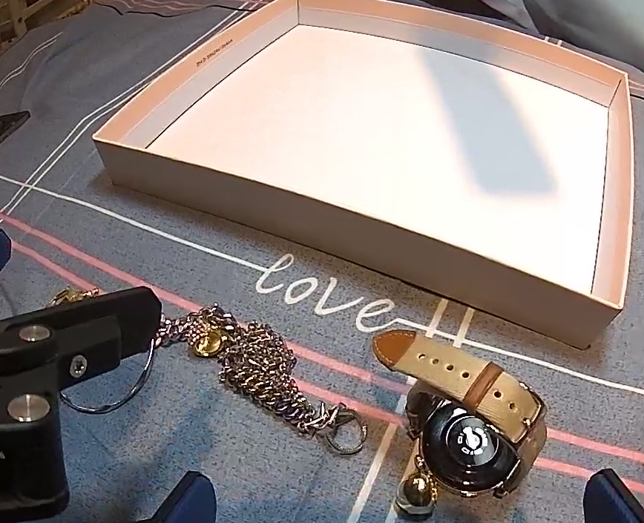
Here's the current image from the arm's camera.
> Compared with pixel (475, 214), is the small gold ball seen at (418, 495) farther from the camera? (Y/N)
N
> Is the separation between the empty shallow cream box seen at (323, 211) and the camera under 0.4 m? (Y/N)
Y
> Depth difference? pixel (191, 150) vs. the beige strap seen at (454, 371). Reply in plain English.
0.150 m farther.
